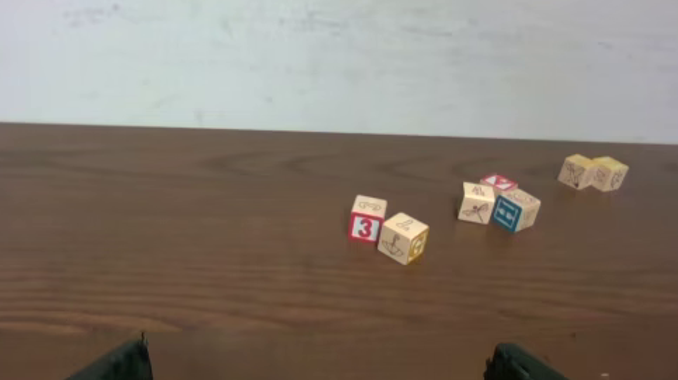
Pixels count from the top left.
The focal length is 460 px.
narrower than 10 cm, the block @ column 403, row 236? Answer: yes
